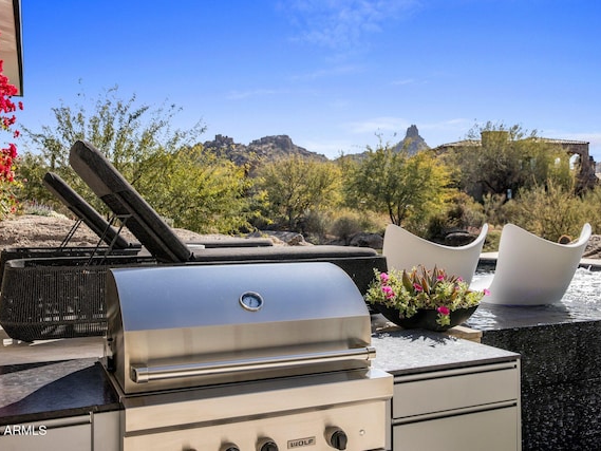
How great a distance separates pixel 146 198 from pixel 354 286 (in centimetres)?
1093

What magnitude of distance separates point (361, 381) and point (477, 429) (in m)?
0.63

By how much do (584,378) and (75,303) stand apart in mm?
2754

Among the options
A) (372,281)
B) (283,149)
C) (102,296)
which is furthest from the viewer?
(283,149)

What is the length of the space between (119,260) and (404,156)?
1902cm

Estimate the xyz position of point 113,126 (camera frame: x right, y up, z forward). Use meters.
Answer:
(-3.94, 2.10, 12.88)

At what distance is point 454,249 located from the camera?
191 inches

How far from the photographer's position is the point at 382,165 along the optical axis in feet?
72.0

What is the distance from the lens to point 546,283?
14.2 ft

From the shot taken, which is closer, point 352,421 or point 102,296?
point 352,421

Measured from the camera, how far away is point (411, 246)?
4.88 m

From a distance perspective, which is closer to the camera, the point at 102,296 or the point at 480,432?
the point at 480,432

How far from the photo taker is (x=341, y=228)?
2094 cm

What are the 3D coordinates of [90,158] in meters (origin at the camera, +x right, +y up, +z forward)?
(-1.01, 0.32, 2.93)

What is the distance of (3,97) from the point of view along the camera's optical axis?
629cm

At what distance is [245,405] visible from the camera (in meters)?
1.80

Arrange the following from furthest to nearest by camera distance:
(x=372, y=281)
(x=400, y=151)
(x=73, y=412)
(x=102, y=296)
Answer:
(x=400, y=151)
(x=372, y=281)
(x=102, y=296)
(x=73, y=412)

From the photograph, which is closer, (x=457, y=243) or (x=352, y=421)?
(x=352, y=421)

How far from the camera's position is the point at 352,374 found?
1.99m

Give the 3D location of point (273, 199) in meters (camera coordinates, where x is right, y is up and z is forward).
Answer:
(-1.06, 1.02, 23.59)

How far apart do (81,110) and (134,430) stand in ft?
40.2

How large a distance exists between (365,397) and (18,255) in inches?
155

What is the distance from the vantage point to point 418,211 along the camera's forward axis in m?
21.0
